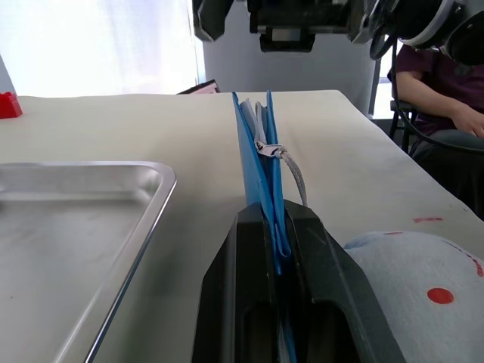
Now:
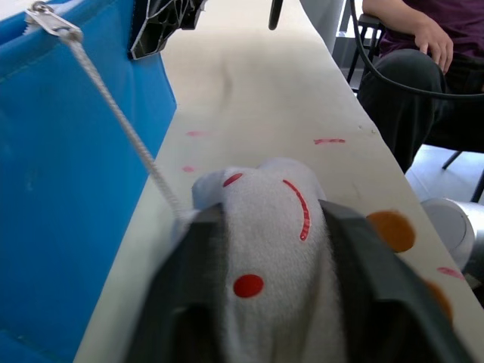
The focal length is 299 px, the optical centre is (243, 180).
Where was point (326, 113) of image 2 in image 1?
[413, 194]
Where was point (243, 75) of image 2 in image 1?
[325, 164]
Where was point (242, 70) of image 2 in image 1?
[322, 160]
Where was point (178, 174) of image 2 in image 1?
hidden
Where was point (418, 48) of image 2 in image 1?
[456, 128]
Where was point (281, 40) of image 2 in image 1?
[346, 132]
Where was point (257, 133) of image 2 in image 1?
[358, 214]
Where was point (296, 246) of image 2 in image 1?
out of view
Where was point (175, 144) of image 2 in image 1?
hidden
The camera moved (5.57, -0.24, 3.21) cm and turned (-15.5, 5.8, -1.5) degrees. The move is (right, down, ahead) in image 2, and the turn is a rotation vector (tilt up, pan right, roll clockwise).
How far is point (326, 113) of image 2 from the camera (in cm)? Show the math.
Same point in image 1: (413, 194)
Lens distortion: small
With the camera's turn undone = (413, 194) rotated by (15.5, -5.8, 1.5) degrees = (379, 117)
Disparity in x = 379 - 326 = 53 px
Pixels from centre = 379 - 243 = 136 px
Depth = (focal length × move right - pixels from centre × move ahead) / disparity = (299 × 5.57 - 136 × 3.21) / 53 = (1665.43 - 436.56) / 53 = 1228.87 / 53 = 23.2 cm
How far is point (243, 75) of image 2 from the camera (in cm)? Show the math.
Same point in image 1: (325, 164)
Lens distortion: small
With the camera's turn undone = (325, 164) rotated by (15.5, -5.8, 1.5) degrees = (298, 83)
Disparity in x = 298 - 243 = 55 px
Pixels from centre = 298 - 243 = 55 px
Depth = (focal length × move right - pixels from centre × move ahead) / disparity = (299 × 5.57 - 55 × 3.21) / 55 = (1665.43 - 176.55) / 55 = 1488.88 / 55 = 27.1 cm
